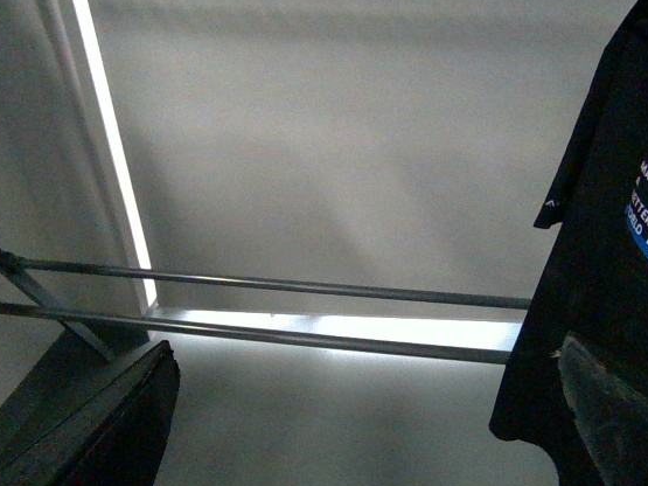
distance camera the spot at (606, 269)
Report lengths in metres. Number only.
0.624
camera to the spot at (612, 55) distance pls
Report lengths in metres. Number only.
0.572
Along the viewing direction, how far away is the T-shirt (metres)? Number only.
0.636
